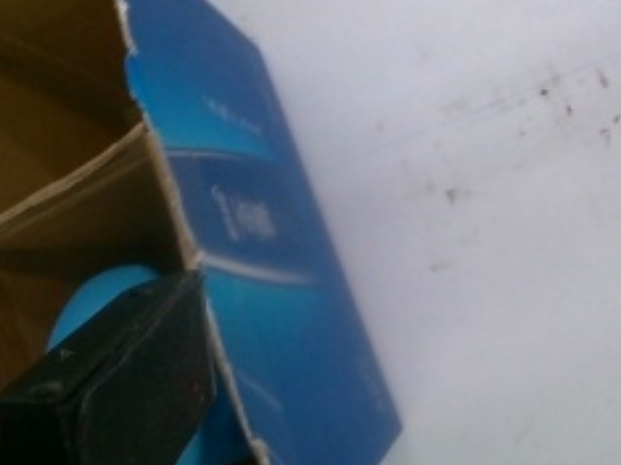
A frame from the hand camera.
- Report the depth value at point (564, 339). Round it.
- 0.30 m or so.
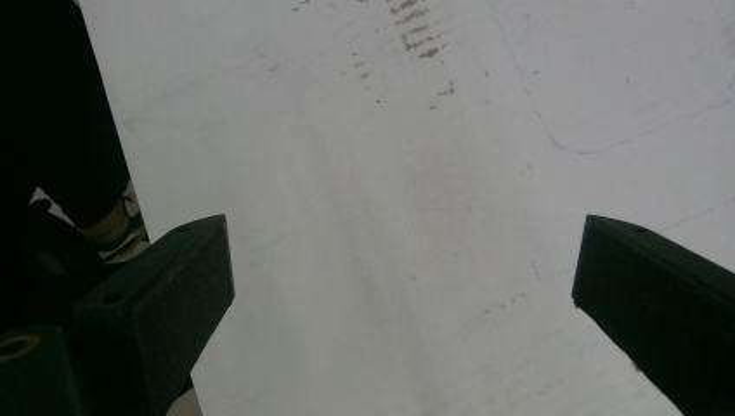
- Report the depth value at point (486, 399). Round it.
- 0.26 m or so.
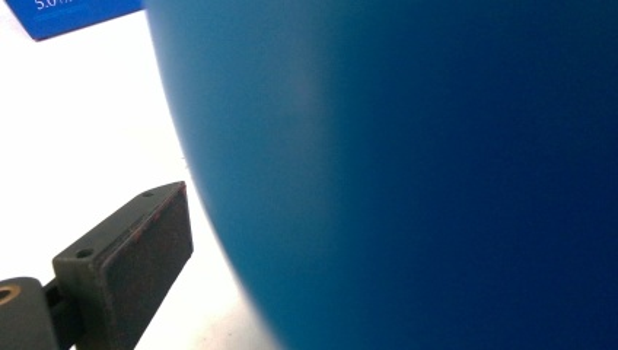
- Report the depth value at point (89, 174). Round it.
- 0.21 m or so.
